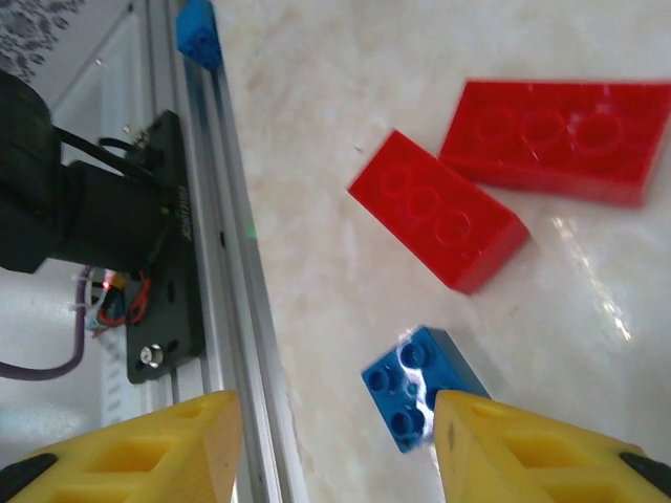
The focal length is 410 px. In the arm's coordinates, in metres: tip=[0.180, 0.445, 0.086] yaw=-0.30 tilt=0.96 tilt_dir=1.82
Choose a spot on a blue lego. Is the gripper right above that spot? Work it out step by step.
Blue lego: pixel (404, 381)
Where the gripper would land: (433, 406)
Offset right in the image ~ -0.011 m
Offset up in the image ~ 0.008 m
Image right, in the arm's axes = (cos(yaw), sin(yaw)) = (cos(-0.30), sin(-0.30)) = (0.955, -0.296)
Image up, in the arm's axes = (-sin(yaw), cos(yaw)) = (0.296, 0.955)
Move = offset right * image right + offset up * image up = -0.011 * (0.955, -0.296) + 0.008 * (0.296, 0.955) = (-0.008, 0.011) m
New position = tip + move = (0.180, 0.445) + (-0.008, 0.011) = (0.172, 0.456) m
Distance to move = sqrt((-0.008)**2 + 0.011**2) = 0.014 m
Lined up (within 0.02 m)? 0.014 < 0.02, so yes
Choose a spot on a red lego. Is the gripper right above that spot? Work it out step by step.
Red lego: pixel (451, 224)
Where the gripper would land: (433, 406)
Offset right in the image ~ 0.013 m
Offset up in the image ~ 0.059 m
Image right, in the arm's axes = (cos(yaw), sin(yaw)) = (cos(-0.30), sin(-0.30)) = (0.955, -0.296)
Image up, in the arm's axes = (-sin(yaw), cos(yaw)) = (0.296, 0.955)
Move = offset right * image right + offset up * image up = 0.013 * (0.955, -0.296) + 0.059 * (0.296, 0.955) = (0.030, 0.052) m
New position = tip + move = (0.180, 0.445) + (0.030, 0.052) = (0.210, 0.497) m
Distance to move = sqrt(0.030**2 + 0.052**2) = 0.060 m
Lined up (within 0.02 m)? 0.060 >= 0.02, so no
